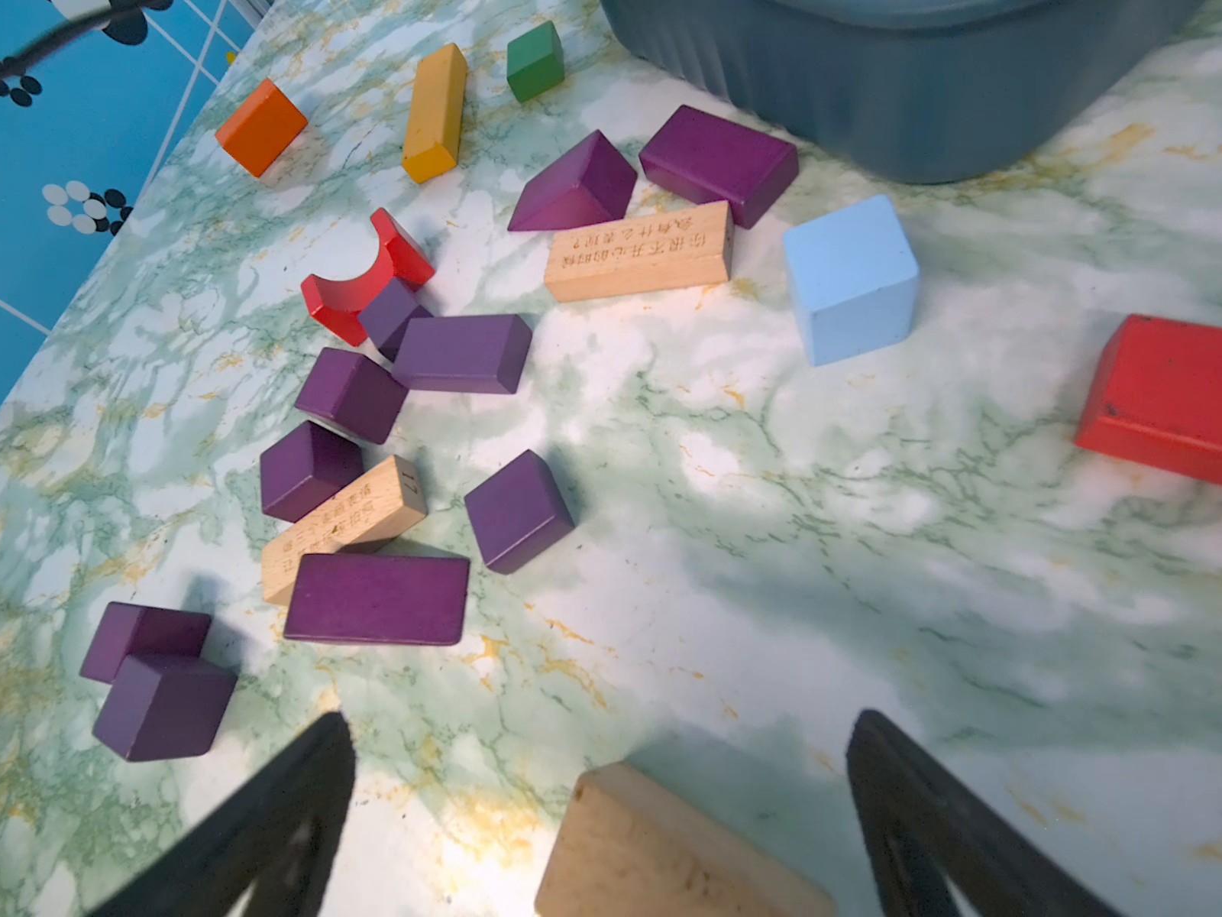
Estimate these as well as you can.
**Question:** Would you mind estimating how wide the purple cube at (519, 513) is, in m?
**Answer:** 0.034 meters

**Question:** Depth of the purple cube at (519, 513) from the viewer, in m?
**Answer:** 0.177 meters

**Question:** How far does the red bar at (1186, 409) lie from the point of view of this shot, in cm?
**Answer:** 11.7 centimeters

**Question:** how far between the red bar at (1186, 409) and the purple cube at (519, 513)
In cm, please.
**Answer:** 17.4 centimeters

